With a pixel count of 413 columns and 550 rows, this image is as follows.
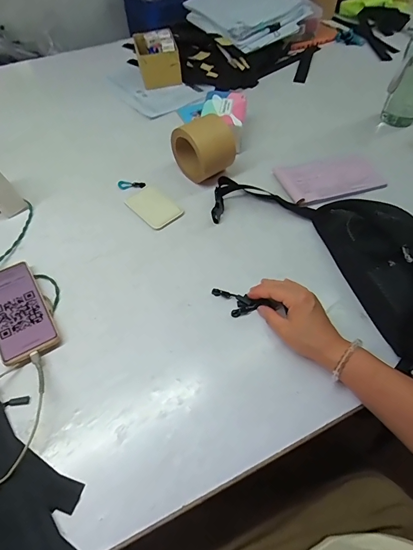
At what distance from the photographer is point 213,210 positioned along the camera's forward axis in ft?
2.029

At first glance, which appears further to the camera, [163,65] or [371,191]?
[163,65]

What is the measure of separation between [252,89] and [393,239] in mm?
605

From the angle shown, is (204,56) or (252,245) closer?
(252,245)

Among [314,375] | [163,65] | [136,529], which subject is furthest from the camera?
[163,65]

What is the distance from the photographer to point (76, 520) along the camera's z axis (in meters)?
0.380

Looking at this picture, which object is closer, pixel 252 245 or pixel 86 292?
pixel 86 292

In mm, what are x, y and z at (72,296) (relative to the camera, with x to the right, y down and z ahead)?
(-207, 33, 547)

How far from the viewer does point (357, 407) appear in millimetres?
442

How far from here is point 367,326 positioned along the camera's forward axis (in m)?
0.516

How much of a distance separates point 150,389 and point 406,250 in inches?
15.16

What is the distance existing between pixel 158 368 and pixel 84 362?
103 mm

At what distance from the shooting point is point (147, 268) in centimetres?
57.3

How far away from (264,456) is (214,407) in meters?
0.082

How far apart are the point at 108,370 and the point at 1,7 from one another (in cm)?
196.0

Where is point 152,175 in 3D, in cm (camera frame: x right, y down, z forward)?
(-11.1, -20.5, 72.8)

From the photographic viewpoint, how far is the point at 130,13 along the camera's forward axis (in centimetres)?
185.7

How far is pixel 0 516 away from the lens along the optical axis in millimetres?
369

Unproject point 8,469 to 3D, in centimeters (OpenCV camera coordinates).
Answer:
(-22.4, 22.1, 40.2)

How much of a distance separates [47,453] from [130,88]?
0.848 metres

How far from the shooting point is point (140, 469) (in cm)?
41.4

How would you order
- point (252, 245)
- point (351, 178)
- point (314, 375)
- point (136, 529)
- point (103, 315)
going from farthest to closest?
1. point (351, 178)
2. point (252, 245)
3. point (103, 315)
4. point (314, 375)
5. point (136, 529)

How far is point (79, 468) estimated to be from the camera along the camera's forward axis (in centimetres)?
41.0
